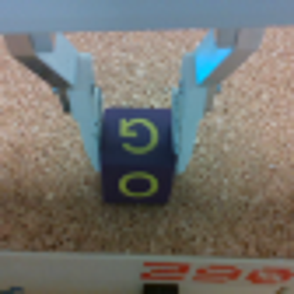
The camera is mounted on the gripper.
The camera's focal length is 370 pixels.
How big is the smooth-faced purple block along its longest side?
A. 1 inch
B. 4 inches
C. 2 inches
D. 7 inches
C
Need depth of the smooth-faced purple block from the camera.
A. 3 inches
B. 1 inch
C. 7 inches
C
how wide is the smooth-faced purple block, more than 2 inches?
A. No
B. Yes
A
